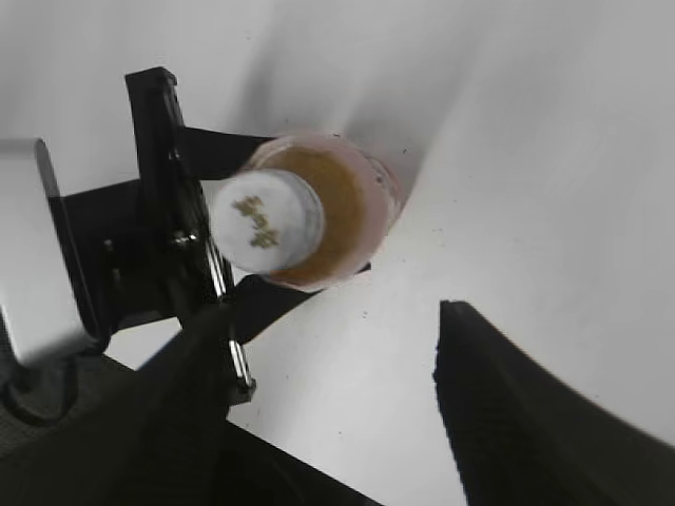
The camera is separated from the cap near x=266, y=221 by 5 in.
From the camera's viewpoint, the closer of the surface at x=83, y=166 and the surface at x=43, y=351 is the surface at x=43, y=351.
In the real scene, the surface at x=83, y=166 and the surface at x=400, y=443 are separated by 12 in, point to point.
